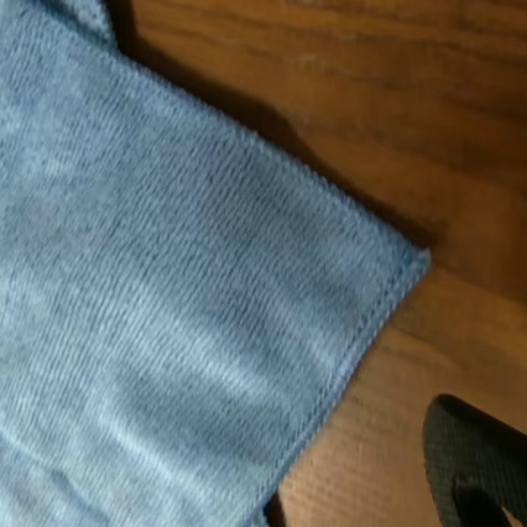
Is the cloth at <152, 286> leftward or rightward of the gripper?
left
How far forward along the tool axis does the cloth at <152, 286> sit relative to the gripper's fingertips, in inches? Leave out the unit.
2.4
